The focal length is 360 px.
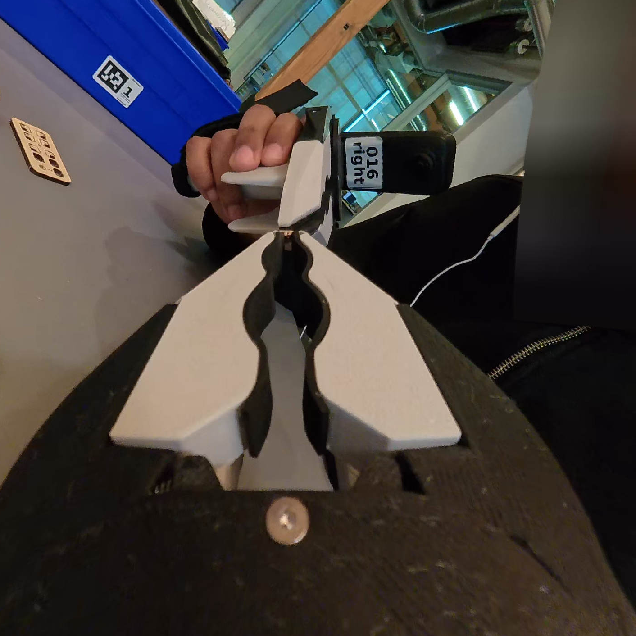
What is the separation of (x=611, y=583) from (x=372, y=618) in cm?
3.3

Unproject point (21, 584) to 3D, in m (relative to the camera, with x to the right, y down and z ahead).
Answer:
(-0.036, 0.032, 0.046)

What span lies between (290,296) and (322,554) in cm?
37.7

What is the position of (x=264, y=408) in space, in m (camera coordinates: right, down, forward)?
(-0.011, 0.017, 0.073)

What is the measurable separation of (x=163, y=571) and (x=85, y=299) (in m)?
0.172

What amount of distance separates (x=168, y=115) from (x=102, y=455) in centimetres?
41.4

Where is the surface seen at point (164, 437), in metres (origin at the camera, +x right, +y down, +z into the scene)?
(-0.028, 0.020, 0.066)

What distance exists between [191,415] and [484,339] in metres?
0.287

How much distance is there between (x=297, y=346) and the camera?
14.81 inches

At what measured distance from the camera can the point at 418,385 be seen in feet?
0.257

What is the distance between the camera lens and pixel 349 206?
393.8cm

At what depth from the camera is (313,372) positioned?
0.079m

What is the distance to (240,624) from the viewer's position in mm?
46

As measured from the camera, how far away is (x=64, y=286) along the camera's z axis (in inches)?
6.84

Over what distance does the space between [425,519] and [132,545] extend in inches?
1.56

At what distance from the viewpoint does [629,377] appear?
251 millimetres

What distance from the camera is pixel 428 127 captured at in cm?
428.9

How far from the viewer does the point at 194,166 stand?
23.0cm
